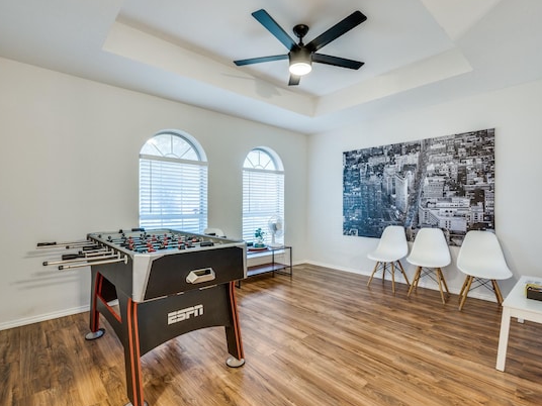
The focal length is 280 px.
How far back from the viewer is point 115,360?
2101 mm

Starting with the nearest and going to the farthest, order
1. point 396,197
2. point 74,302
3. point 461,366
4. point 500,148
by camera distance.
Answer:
1. point 461,366
2. point 74,302
3. point 500,148
4. point 396,197

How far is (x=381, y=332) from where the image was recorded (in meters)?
2.64

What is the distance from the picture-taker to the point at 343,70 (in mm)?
3493

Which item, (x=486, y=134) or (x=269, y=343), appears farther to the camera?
(x=486, y=134)

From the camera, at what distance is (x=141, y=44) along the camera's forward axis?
8.88 feet

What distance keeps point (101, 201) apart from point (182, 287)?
2.06 metres

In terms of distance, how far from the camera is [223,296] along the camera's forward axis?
208 cm

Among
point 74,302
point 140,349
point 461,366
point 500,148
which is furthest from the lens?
point 500,148

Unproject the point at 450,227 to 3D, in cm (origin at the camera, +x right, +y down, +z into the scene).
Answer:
(237, 33, 383)

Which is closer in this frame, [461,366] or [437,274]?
[461,366]

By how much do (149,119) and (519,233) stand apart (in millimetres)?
4649

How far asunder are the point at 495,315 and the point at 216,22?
407 cm

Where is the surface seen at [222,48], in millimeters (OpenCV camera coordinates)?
(-522, -1653, 3023)

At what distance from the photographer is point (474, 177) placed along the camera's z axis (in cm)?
366

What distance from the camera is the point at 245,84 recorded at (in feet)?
11.8

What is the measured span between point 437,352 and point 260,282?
8.11 feet

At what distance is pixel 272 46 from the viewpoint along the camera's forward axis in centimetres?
300

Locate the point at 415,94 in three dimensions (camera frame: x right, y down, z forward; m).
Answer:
(1.79, -1.36, 3.61)

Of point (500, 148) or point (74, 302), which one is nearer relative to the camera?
point (74, 302)

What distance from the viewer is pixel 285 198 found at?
208 inches

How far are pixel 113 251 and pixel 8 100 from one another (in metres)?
2.08

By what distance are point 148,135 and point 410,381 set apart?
3615 millimetres
